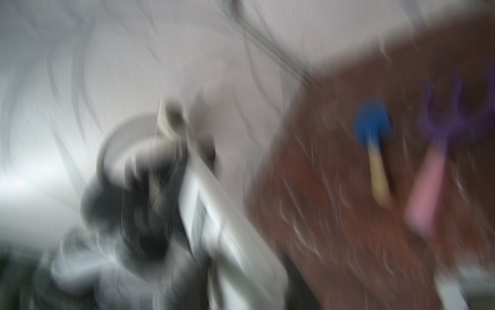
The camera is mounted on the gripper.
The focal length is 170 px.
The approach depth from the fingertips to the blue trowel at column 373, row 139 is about twenty-four centimetres.
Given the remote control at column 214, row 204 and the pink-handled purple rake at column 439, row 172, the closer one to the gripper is the remote control.
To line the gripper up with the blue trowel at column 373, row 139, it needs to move twenty-five centimetres right.
